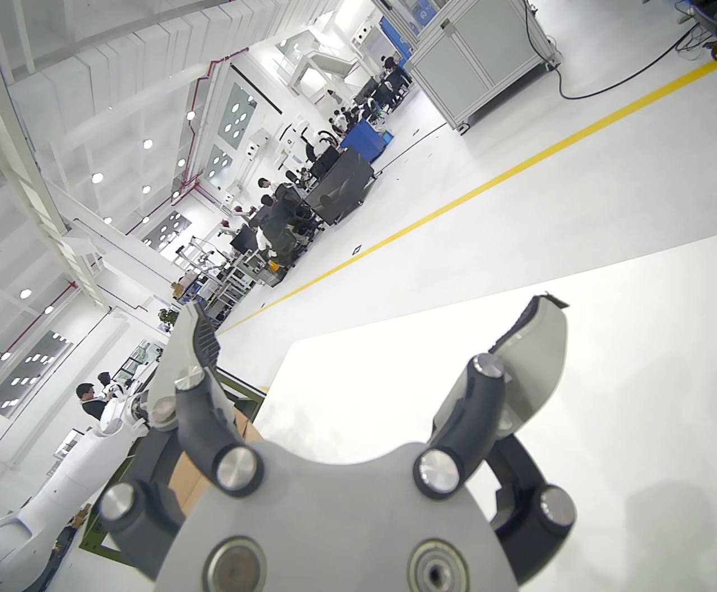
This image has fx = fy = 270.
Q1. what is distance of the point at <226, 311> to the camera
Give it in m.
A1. ~5.56 metres

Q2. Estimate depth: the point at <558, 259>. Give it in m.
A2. ~1.00 metres

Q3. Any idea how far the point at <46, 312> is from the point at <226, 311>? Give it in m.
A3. ~4.03 metres

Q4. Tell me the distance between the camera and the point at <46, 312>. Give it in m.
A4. ~5.49 metres

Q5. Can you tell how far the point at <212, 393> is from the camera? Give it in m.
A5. ~0.08 metres

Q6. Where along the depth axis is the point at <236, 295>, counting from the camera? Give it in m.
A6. ~5.67 metres

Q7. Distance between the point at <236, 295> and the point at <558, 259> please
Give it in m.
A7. ~5.63 metres

